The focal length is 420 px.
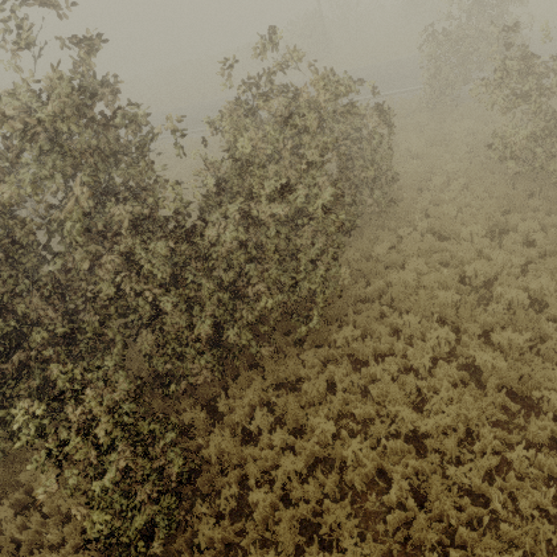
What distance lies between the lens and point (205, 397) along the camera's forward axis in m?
9.01

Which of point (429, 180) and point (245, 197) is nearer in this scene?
point (245, 197)

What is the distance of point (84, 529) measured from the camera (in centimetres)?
803

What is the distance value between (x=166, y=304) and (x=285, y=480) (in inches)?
137

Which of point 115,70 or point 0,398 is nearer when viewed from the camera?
point 0,398

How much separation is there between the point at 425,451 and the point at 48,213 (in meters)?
7.35

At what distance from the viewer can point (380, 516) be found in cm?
651

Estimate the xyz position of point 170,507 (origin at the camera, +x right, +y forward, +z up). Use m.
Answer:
(-1.49, 6.31, -3.16)

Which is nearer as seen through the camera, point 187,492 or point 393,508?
point 393,508

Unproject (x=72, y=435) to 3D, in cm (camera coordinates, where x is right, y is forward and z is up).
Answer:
(-264, 585, -200)

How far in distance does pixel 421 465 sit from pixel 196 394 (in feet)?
16.3

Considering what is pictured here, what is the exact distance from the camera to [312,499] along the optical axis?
685 centimetres

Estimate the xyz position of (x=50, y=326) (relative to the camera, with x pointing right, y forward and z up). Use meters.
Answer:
(-4.11, 8.11, -0.83)

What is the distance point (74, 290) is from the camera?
921 centimetres

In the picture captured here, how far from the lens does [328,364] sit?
341 inches

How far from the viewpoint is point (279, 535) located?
6472 millimetres

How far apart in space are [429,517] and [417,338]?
3.54 metres

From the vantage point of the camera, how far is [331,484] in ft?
22.8

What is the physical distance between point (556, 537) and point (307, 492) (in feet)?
11.2

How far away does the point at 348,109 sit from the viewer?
8956 millimetres

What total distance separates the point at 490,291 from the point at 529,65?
5.95 m

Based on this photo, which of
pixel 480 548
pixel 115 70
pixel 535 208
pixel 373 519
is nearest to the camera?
pixel 480 548

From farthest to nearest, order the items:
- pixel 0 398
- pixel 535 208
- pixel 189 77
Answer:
pixel 189 77, pixel 535 208, pixel 0 398
